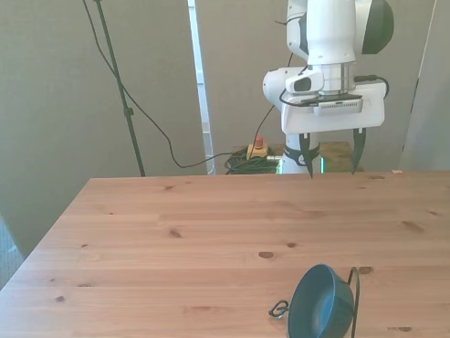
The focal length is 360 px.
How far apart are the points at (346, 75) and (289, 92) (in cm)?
10.3
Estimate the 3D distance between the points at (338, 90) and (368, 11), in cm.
16.8
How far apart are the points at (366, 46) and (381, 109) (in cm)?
12.8
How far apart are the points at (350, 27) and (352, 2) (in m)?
0.04
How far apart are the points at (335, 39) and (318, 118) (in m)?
0.14
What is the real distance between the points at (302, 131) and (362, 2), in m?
0.27
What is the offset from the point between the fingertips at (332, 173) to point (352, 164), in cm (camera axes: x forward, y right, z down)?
-1.6, 3.8, -1.6
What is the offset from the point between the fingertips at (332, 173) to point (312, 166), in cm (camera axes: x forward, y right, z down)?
-1.7, -4.6, -1.2
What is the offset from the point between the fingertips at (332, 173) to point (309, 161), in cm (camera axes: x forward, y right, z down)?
-2.2, -5.2, -2.3
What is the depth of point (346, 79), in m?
0.64
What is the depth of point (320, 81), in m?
0.64
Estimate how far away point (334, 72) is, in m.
0.63
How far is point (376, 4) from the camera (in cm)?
66.8
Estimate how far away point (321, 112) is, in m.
0.69
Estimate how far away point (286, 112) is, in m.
0.68
